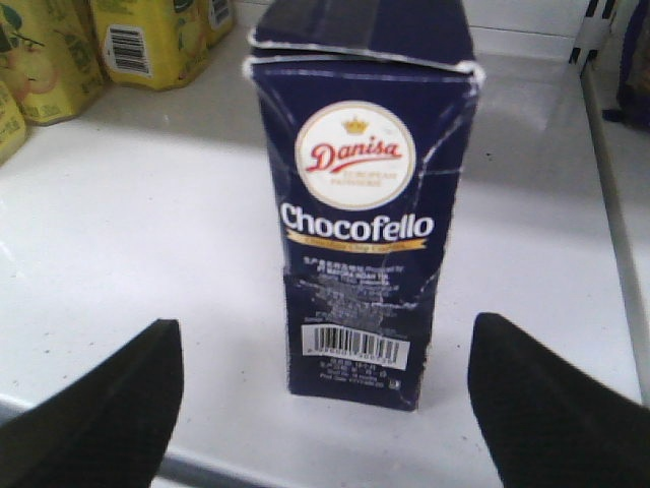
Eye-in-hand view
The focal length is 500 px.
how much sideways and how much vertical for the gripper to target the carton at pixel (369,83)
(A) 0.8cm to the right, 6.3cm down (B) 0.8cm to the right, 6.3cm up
(B) 0.8cm to the right, 6.3cm up
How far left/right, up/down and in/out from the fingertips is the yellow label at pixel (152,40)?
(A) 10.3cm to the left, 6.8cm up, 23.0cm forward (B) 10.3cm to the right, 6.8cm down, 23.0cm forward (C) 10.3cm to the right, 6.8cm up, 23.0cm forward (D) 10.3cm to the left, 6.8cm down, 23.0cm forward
(A) 10.3cm to the left, 6.8cm up, 23.0cm forward
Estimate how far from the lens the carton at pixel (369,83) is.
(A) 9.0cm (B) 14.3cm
(A) 9.0cm
